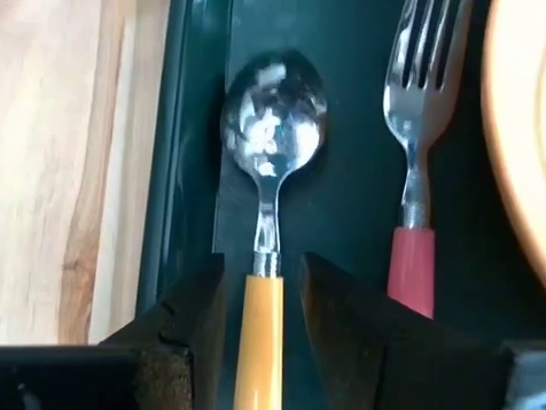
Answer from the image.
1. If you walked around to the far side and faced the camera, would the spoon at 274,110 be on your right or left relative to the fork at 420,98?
right
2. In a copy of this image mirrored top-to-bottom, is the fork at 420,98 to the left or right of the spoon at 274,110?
right
